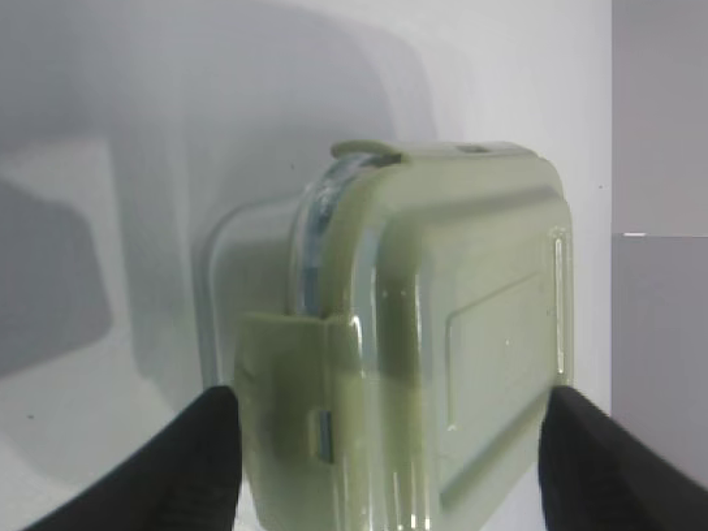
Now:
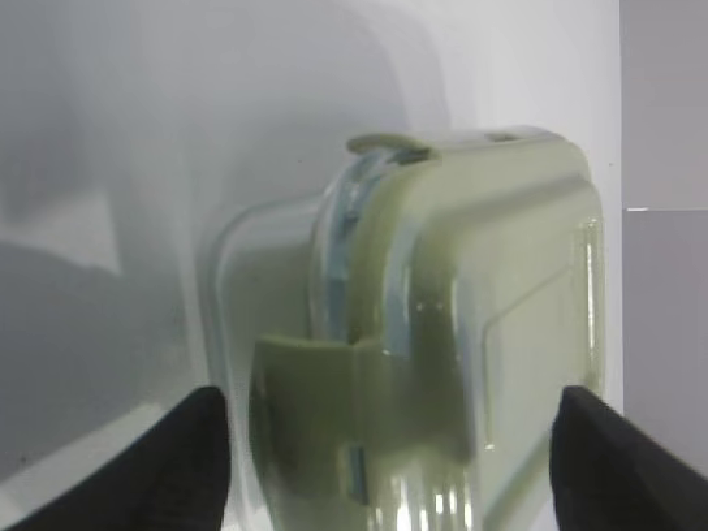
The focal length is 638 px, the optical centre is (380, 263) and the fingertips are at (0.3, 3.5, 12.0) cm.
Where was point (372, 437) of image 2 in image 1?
[339, 403]
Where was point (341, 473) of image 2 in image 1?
[310, 435]
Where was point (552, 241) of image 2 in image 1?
[519, 246]
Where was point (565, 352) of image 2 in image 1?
[531, 350]
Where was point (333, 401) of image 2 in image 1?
[305, 370]
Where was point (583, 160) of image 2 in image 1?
[555, 175]
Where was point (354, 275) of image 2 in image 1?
[326, 261]
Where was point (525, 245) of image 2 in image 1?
[491, 247]
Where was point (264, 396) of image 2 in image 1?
[246, 367]
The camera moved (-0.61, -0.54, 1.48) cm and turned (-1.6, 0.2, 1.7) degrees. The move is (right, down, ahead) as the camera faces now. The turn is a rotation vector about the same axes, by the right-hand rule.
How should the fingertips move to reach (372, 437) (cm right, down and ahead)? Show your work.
In image 1: (339, 403)
Lens distortion: small
Without the rotation = (339, 403) rotated by (1.6, -0.2, -1.7) degrees = (341, 386)
Disparity in y = 386 − 437 = -51 px
Pixels from centre = 386 − 263 = 123 px
Depth = (focal length × move down − pixels from centre × move ahead) / disparity = (638 × (-0.54) − 123 × 1.48) / (-51) = (-344.52 − 182.04) / (-51) = -526.56 / (-51) = 10.3 cm
Right of the camera = (x − centre x) × depth / focal length = (372 − 380) × 10.3 / 638 = -0.1 cm
Down from the camera = (y − centre y) × depth / focal length = (437 − 263) × 10.3 / 638 = 2.8 cm
From the fingertips = (right, down, depth) − fingertips = (-0.1, 2.8, 10.3) − (0.3, 3.5, 12.0) = (-0.4, -0.7, -1.7) cm
Would the fingertips close on that exact spot? maybe
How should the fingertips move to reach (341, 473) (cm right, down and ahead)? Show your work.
In image 1: (310, 435)
Lens distortion: small
Without the rotation = (310, 435) rotated by (1.6, -0.2, -1.7) degrees = (313, 418)
Disparity in y = 418 − 473 = -55 px
Pixels from centre = 418 − 263 = 155 px
Depth = (focal length × move down − pixels from centre × move ahead) / disparity = (638 × (-0.54) − 155 × 1.48) / (-55) = (-344.52 − 229.4) / (-55) = -573.92 / (-55) = 10.4 cm
Right of the camera = (x − centre x) × depth / focal length = (341 − 380) × 10.4 / 638 = -0.6 cm
Down from the camera = (y − centre y) × depth / focal length = (473 − 263) × 10.4 / 638 = 3.4 cm
From the fingertips = (right, down, depth) − fingertips = (-0.6, 3.4, 10.4) − (0.3, 3.5, 12.0) = (-0.9, -0.1, -1.6) cm
Would the fingertips close on that exact spot? yes
